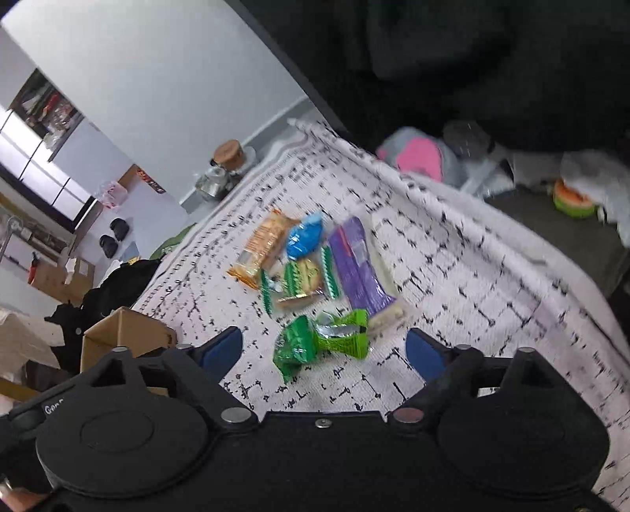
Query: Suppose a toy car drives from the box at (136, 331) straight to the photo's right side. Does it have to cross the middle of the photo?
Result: yes
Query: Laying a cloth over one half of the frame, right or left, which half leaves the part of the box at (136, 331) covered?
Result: left
